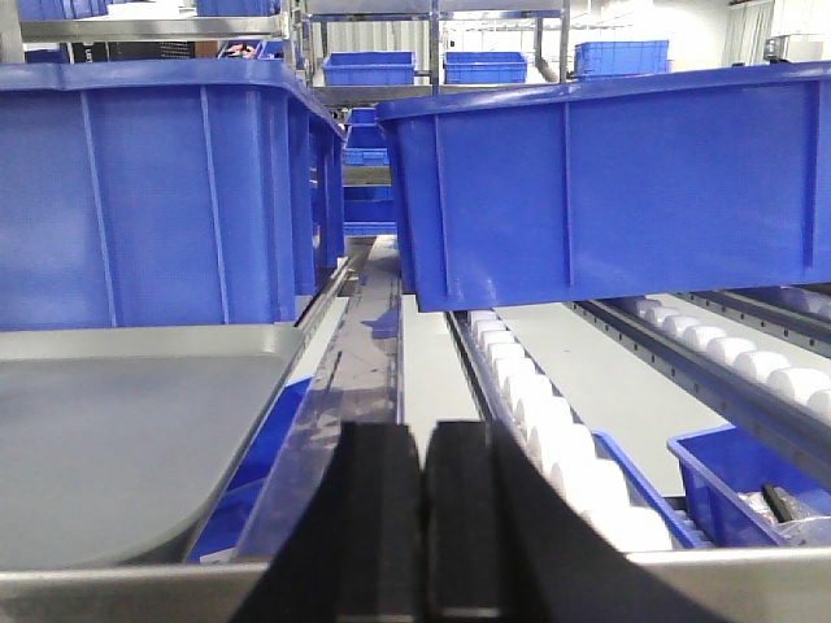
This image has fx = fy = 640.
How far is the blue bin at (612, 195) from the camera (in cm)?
51.9
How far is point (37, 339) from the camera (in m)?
0.384
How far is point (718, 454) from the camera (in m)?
1.049
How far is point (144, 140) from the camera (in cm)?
37.5
